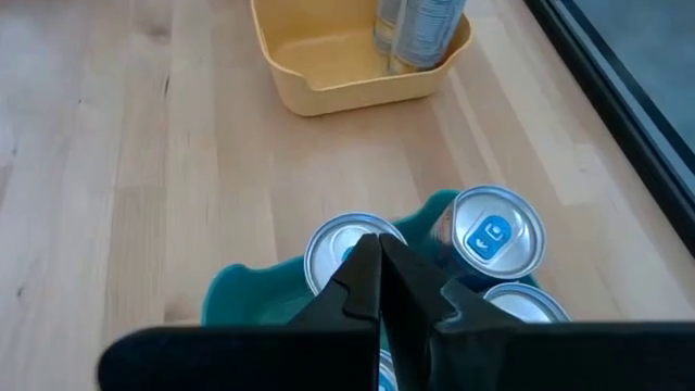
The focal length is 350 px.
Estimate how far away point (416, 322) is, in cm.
7.0
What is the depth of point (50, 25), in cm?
42.0
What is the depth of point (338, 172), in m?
0.350
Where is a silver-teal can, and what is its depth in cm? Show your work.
Pixel: (485, 243)
Edge pixels: (447, 206), (531, 271)
Apparent span = sqrt((531 - 447)^2 + (271 - 206)^2) = 106 px
Physical span ≈ 5.2 cm
Depth = focal length * physical span / apparent span = 350 * 5.2 / 106 = 17.2 cm
